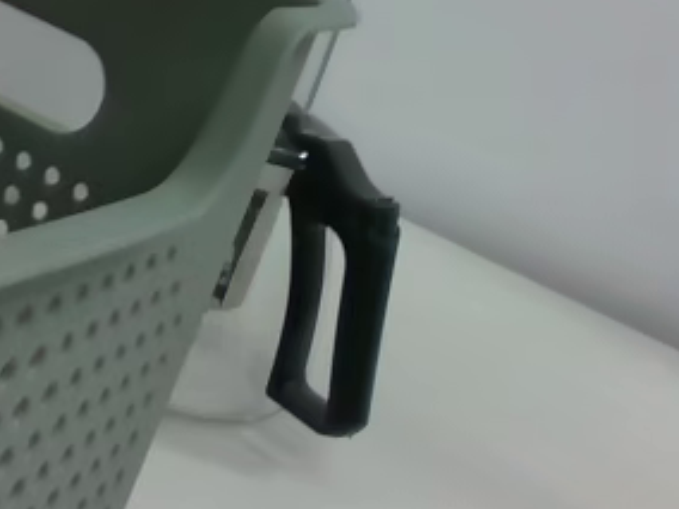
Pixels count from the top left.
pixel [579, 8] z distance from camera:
915 millimetres
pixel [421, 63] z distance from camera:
955 millimetres
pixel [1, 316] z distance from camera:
228 millimetres
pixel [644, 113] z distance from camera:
913 millimetres
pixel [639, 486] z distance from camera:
679 millimetres
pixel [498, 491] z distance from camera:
614 millimetres
